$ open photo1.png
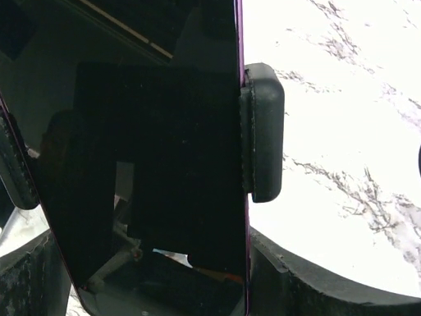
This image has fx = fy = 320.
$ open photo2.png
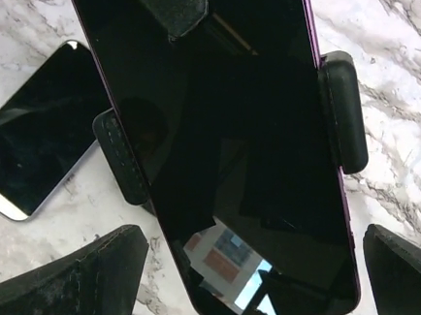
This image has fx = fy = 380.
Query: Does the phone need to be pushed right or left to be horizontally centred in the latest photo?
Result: Right
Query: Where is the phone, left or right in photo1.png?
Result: Left
